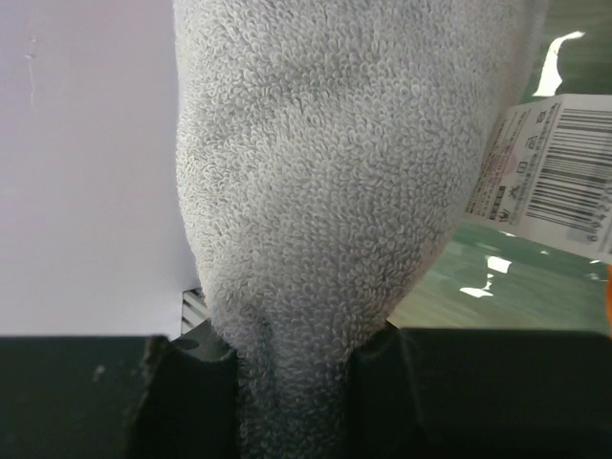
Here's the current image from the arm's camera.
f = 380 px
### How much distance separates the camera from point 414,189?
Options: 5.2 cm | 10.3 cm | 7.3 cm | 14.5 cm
7.3 cm

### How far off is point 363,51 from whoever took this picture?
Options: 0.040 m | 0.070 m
0.070 m

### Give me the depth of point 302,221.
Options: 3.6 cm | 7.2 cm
7.2 cm

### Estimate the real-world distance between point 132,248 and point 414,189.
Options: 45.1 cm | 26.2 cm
45.1 cm

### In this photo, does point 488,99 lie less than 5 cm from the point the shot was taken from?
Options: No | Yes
No

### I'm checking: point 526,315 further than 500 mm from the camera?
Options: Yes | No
No

